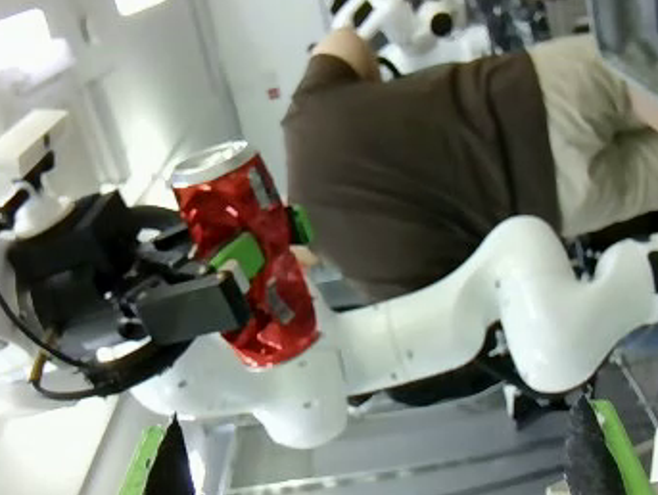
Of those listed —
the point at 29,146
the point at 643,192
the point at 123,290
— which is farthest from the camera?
the point at 643,192

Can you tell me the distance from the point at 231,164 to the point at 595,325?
1.929 feet

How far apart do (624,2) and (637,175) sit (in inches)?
32.23

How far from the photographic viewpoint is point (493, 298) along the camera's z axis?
888 mm

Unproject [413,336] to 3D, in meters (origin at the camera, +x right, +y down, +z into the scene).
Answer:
(0.103, 0.109, 0.854)

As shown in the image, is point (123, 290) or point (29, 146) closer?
point (29, 146)

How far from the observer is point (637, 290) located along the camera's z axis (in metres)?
0.817

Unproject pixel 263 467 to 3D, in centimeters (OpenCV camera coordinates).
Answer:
(-39.1, 131.1, 406.0)

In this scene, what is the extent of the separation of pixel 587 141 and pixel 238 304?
4.206ft

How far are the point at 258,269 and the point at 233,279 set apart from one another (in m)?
0.037

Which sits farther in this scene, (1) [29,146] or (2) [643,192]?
(2) [643,192]

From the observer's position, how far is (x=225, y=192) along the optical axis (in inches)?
14.64

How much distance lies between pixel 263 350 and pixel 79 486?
7.765ft

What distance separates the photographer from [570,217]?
151.0cm

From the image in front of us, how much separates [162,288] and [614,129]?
1.374 meters

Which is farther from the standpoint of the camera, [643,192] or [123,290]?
[643,192]

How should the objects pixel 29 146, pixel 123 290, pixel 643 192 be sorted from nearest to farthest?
1. pixel 29 146
2. pixel 123 290
3. pixel 643 192

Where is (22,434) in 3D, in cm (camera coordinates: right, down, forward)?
(-103.0, 62.7, 215.5)

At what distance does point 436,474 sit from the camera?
3663 millimetres

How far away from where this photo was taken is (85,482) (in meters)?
2.461

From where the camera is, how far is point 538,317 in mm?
807

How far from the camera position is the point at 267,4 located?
5.774 meters

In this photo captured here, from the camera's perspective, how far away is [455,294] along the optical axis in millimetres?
882
